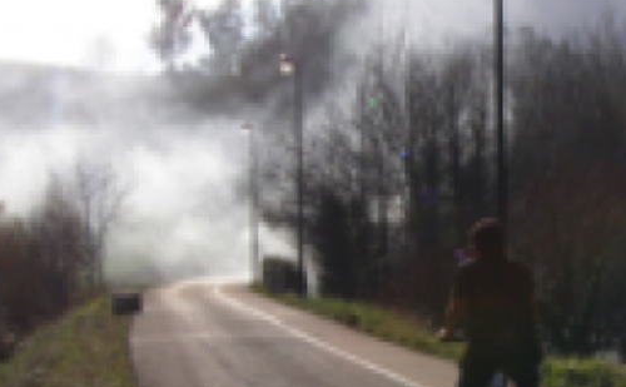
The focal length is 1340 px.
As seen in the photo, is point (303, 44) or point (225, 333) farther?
point (303, 44)

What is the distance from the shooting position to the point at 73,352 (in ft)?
81.3

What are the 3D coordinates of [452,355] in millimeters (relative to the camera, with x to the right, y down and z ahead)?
(2270, 2630, 21693)

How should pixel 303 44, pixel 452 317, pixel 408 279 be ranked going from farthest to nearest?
pixel 303 44 > pixel 408 279 > pixel 452 317

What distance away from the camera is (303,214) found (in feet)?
171

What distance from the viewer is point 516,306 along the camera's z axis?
28.6 feet

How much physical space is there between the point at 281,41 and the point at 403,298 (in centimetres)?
4381

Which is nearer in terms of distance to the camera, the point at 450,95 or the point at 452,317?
the point at 452,317

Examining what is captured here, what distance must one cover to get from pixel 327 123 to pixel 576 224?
23.9 metres

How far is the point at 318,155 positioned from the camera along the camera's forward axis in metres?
52.1

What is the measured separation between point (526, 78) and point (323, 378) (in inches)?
1187

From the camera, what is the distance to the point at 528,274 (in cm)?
893

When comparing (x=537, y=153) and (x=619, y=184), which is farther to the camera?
(x=537, y=153)

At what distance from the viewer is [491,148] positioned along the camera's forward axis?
4385 centimetres

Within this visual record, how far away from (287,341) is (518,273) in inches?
721

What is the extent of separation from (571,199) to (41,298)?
62.9 feet

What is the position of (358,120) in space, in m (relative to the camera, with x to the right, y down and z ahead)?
(1.70, -2.69, 49.66)

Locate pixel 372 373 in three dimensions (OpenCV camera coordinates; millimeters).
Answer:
(847, 2557, 19014)

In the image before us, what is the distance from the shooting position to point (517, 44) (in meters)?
49.9

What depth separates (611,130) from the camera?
4276cm

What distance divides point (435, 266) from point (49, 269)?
14544mm

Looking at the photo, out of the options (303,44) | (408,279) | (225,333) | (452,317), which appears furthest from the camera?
(303,44)

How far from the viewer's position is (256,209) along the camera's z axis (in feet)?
200
